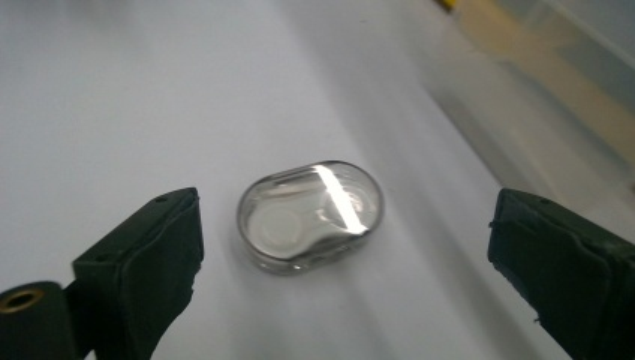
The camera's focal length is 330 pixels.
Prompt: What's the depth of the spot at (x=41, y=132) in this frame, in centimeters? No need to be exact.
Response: 16 centimeters

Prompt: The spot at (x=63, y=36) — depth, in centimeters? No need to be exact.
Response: 20 centimeters

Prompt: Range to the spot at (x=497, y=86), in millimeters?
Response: 224 millimeters

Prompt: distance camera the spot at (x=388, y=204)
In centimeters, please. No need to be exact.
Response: 16 centimeters

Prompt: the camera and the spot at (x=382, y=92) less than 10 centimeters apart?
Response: Nope

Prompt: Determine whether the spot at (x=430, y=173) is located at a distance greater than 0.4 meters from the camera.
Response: Nope

